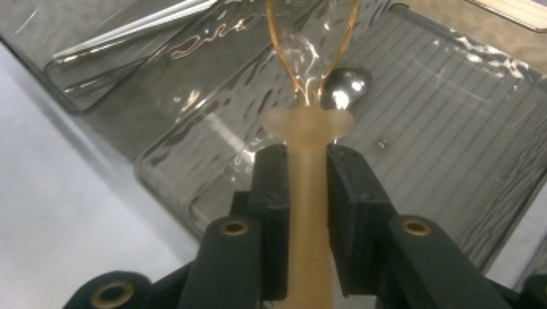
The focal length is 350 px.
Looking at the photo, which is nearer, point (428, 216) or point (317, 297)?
point (317, 297)

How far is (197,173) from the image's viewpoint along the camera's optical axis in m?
0.252

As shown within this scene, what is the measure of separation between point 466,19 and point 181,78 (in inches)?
9.00

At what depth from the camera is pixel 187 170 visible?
0.253m

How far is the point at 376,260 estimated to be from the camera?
7.4 cm

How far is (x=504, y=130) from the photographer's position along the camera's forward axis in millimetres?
243

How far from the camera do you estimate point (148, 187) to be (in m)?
0.169

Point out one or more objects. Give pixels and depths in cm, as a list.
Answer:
- spoon [305,127]: 8.1 cm

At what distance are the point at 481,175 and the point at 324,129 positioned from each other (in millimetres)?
198

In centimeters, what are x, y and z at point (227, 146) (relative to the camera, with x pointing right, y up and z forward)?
(-3.4, 0.6, 25.8)

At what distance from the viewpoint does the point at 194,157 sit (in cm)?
25.6

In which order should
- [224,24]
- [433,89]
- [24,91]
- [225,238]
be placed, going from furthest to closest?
[24,91], [433,89], [224,24], [225,238]

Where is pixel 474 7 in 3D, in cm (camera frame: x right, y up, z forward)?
(15.5, 11.4, 26.1)

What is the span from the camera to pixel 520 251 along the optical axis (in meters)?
0.210

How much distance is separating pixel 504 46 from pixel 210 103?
0.775 feet

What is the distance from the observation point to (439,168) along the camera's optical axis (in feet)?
0.774

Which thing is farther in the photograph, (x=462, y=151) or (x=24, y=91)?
(x=24, y=91)

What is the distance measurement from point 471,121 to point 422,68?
56 mm
